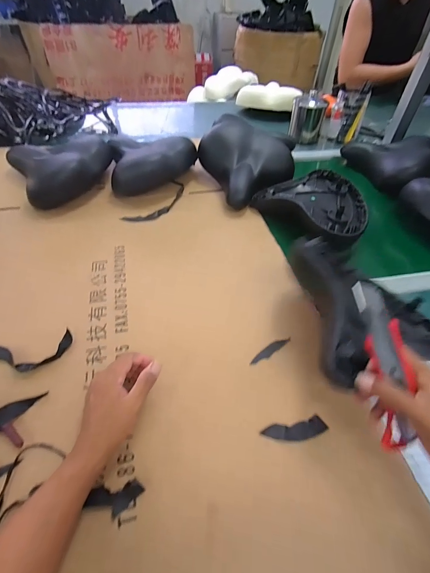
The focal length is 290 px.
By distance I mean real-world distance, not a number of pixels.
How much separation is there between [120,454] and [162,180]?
2.020 feet

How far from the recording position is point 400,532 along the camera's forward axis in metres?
0.32

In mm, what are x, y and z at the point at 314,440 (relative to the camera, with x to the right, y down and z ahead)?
(126, 193, 365)

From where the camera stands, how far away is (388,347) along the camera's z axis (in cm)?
28.6

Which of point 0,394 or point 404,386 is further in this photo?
point 0,394

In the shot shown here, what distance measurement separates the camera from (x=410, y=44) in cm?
131.9

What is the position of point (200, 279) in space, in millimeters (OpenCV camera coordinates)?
(-26, -13, 525)

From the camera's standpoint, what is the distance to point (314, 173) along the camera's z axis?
0.70 m

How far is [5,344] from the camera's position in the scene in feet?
1.35

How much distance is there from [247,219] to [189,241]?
150 mm

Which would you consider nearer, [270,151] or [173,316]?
[173,316]

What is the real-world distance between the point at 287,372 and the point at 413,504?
7.48 inches

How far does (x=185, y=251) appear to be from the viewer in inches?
22.63

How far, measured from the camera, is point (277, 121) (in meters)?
1.16

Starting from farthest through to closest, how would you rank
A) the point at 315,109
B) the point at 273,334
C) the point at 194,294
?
1. the point at 315,109
2. the point at 194,294
3. the point at 273,334

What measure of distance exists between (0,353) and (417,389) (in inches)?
20.57

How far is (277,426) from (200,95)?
181.2cm

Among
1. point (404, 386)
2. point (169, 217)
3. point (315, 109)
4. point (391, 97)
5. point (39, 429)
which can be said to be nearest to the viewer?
point (404, 386)

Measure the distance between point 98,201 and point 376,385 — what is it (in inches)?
26.73

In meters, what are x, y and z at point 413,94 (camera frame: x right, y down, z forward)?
(0.563, -0.544, 0.823)

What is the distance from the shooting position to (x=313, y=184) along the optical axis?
0.69 meters

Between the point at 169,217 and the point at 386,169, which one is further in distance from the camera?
the point at 386,169

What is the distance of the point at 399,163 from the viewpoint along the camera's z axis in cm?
76.1
